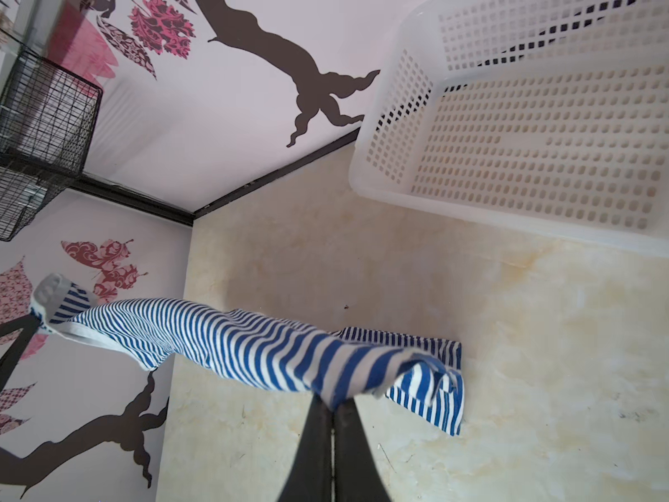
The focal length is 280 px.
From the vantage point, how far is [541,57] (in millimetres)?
350

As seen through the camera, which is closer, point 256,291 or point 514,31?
point 514,31

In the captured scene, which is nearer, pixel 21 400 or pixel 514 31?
pixel 514 31

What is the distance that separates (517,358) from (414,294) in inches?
5.32

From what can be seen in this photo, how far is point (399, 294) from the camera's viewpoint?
0.417 meters

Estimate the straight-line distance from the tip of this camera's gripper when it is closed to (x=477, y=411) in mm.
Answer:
316

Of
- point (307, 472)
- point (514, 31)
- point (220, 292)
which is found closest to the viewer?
point (307, 472)

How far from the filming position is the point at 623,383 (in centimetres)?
27.1

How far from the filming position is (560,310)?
307 mm

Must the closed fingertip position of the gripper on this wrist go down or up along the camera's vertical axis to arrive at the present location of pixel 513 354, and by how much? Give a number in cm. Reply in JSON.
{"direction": "down", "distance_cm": 6.2}

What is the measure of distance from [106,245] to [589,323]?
37.38 inches

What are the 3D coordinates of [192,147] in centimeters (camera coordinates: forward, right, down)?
(61.7, -31.6, -21.6)

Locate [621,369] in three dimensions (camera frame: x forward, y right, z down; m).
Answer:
(0.273, 0.272, 0.105)

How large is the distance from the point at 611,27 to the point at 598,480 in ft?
1.403

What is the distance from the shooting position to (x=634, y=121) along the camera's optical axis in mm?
298

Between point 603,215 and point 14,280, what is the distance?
990 millimetres

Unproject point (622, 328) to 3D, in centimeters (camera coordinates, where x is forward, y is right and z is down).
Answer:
(27.8, 28.0, 7.0)

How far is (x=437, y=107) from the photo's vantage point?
43.7cm

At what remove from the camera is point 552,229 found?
0.792 ft

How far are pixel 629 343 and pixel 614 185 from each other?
15.1 centimetres

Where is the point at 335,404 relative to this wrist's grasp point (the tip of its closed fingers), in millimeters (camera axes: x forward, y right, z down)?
(-13, 2, -5)

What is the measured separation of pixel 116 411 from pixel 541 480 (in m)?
0.834

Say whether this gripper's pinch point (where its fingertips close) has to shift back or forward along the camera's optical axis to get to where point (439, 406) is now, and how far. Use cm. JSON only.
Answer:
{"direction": "forward", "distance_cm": 24.6}

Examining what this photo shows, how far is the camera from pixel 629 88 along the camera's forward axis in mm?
308

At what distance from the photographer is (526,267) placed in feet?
1.093

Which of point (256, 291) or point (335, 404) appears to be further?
point (256, 291)

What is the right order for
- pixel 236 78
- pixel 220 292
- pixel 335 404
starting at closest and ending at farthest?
1. pixel 335 404
2. pixel 236 78
3. pixel 220 292
